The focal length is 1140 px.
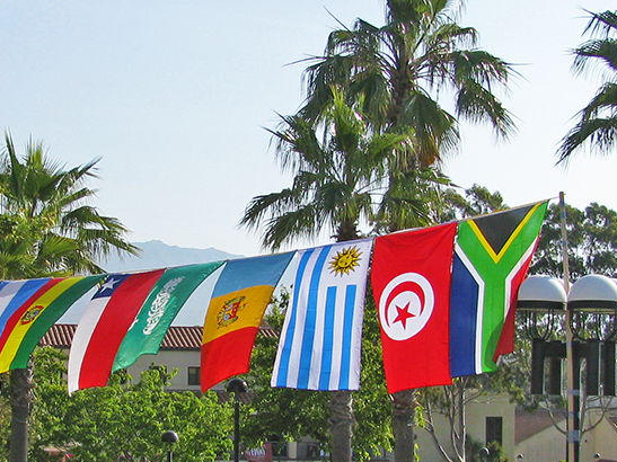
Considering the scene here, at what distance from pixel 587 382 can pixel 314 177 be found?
1084 cm

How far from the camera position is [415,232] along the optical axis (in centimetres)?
1193

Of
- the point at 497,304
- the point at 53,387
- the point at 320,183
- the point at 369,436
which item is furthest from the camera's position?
the point at 53,387

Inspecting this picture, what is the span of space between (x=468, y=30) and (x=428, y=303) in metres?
13.9

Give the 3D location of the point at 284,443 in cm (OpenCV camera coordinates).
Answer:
(-87, 788, 4191)

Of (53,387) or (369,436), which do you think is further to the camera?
(53,387)

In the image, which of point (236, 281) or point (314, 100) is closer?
point (236, 281)

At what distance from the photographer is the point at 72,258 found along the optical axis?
24211 mm

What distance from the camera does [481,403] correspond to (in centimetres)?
6755

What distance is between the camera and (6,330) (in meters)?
14.0

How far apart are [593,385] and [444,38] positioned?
45.8ft

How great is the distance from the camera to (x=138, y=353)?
501 inches

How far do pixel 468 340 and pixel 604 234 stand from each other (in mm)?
50383

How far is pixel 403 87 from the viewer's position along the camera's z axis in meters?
24.1

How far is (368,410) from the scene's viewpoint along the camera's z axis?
99.7 ft

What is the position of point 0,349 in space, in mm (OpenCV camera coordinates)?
(-3852, 1484, 13866)

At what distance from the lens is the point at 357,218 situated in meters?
21.3

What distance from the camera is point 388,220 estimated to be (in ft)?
70.6

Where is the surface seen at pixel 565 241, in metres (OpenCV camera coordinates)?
(2.57, 0.12, 11.94)

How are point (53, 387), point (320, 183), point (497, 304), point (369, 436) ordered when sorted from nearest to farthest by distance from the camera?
1. point (497, 304)
2. point (320, 183)
3. point (369, 436)
4. point (53, 387)

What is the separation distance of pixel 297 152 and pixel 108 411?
19.2 meters

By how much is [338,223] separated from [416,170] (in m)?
2.17

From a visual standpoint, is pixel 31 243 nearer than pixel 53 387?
Yes
